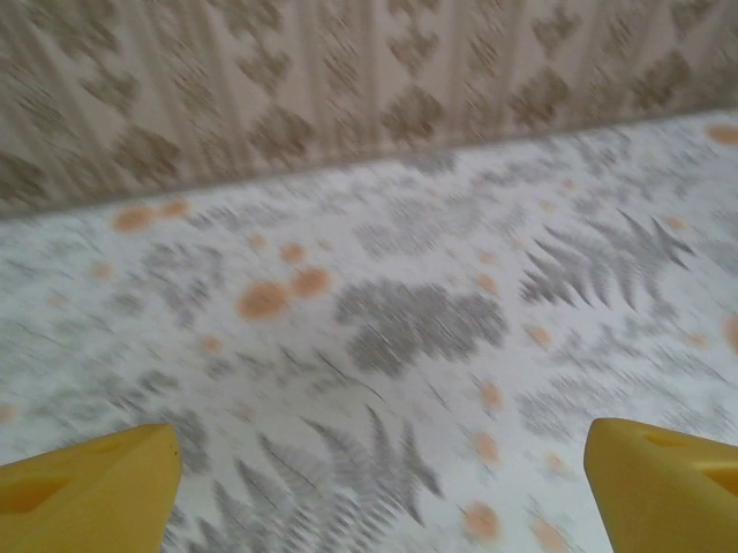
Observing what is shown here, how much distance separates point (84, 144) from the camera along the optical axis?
44.9 centimetres

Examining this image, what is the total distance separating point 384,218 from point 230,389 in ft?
0.663

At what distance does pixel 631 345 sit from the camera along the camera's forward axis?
1.045 feet

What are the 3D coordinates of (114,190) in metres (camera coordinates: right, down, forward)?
(-0.281, -0.094, 0.486)

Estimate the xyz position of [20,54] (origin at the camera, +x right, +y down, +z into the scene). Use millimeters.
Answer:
(-302, -190, 381)

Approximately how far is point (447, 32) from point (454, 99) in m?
0.071

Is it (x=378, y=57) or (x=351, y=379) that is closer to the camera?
(x=351, y=379)

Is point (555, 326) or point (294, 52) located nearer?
point (555, 326)

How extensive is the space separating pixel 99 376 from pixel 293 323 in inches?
5.78

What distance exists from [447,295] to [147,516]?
29.4 cm

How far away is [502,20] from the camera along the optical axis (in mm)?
421

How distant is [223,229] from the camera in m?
0.422

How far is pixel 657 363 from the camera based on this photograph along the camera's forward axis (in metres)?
0.308

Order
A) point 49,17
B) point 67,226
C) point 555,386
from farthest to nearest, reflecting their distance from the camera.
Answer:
1. point 67,226
2. point 49,17
3. point 555,386

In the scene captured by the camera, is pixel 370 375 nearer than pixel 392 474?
No

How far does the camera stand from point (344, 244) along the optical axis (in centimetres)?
40.0

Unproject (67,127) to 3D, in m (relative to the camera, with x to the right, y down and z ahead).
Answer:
(-0.298, -0.146, 0.433)

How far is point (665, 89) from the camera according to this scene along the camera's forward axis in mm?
506

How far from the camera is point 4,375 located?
33.5 cm

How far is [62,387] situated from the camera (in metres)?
0.325

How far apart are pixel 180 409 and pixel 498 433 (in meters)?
0.214

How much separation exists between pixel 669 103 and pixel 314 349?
0.505 meters

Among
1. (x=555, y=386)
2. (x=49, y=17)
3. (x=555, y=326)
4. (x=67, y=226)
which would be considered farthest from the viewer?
(x=67, y=226)
